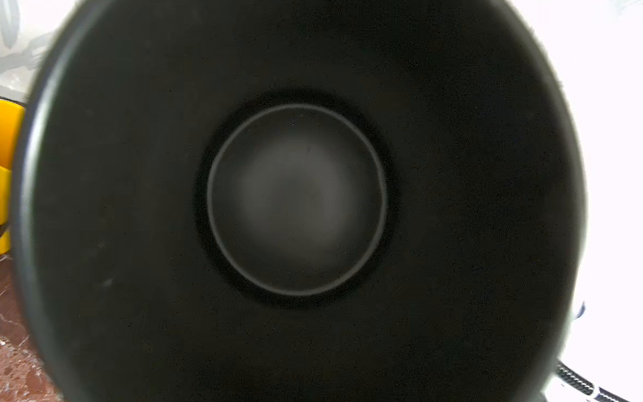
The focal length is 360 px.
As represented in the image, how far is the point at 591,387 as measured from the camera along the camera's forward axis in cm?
31.8

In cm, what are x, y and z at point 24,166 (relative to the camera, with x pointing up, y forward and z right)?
(0.4, 4.9, -4.1)

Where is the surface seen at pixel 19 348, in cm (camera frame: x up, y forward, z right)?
(-12.6, 32.5, -27.8)

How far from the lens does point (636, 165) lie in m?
0.696

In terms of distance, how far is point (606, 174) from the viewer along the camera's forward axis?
0.713 m

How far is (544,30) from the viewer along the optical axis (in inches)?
30.45

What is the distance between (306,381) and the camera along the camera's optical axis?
0.088m

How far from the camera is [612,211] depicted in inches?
27.78

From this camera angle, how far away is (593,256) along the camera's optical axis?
2.336ft

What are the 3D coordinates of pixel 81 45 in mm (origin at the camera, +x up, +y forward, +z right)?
(21, 52, -35)

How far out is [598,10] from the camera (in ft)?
2.420

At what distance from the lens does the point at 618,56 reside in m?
0.720
